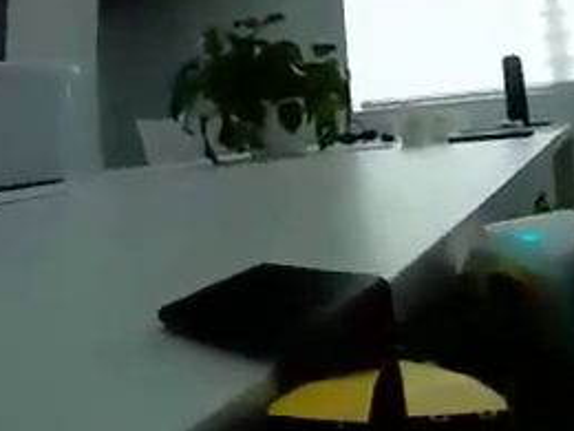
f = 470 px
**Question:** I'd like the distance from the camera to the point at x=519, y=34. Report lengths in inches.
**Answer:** About 80.1in

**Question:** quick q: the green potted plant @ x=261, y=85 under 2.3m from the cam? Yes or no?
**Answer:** Yes

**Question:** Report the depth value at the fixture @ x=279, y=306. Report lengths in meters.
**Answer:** About 0.123m

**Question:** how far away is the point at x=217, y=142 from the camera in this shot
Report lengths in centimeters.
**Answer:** About 112.3cm

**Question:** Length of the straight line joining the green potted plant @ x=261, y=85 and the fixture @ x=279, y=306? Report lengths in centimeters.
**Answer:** About 90.2cm

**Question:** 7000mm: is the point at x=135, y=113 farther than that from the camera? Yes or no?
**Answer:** No

